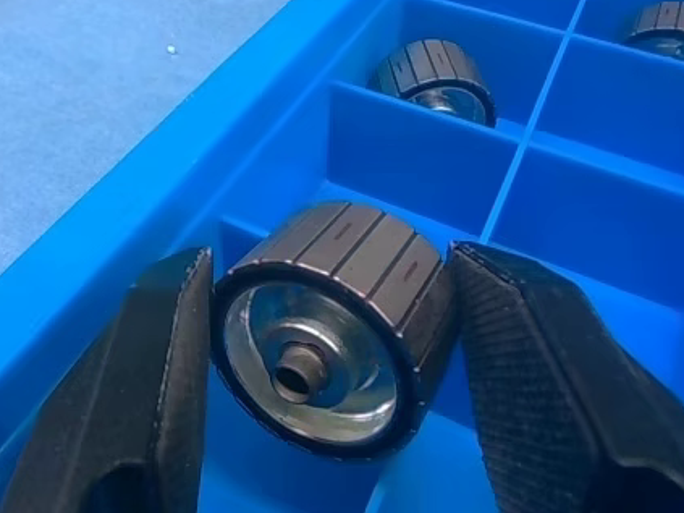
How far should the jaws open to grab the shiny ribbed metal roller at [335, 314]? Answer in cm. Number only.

3.7

